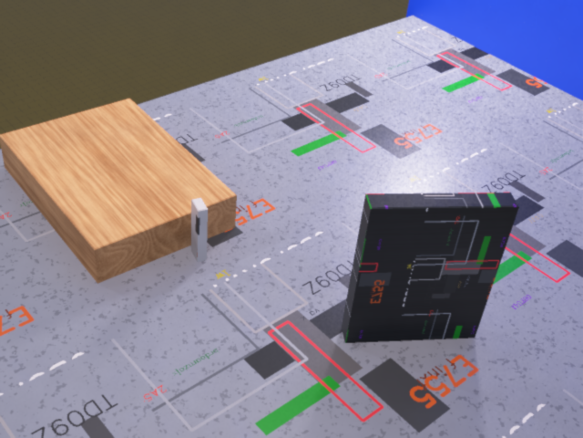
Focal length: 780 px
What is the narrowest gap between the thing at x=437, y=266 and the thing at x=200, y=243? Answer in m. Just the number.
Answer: 0.141
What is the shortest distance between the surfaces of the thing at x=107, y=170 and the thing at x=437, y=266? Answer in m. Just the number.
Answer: 0.157
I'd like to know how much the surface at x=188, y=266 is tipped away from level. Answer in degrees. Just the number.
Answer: 0
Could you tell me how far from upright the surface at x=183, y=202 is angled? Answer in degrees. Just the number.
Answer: 90
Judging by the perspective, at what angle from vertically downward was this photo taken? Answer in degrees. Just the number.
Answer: 52
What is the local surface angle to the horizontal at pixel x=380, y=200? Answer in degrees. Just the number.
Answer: 0
